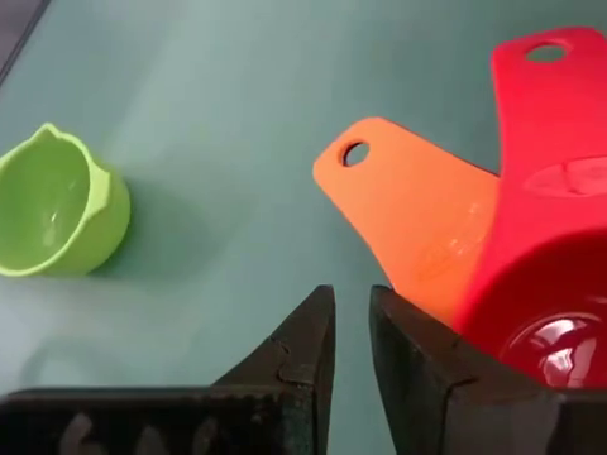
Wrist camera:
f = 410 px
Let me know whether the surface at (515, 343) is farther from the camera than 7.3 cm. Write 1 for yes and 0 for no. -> 1
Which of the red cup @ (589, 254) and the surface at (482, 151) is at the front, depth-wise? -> The red cup @ (589, 254) is closer to the camera.
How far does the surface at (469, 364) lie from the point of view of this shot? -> It's 6.3 cm away.
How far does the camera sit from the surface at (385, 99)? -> 17.6 cm from the camera.
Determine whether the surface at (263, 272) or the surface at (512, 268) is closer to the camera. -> The nearer one is the surface at (512, 268).
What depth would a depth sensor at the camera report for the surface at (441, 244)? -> That's 10.0 cm.
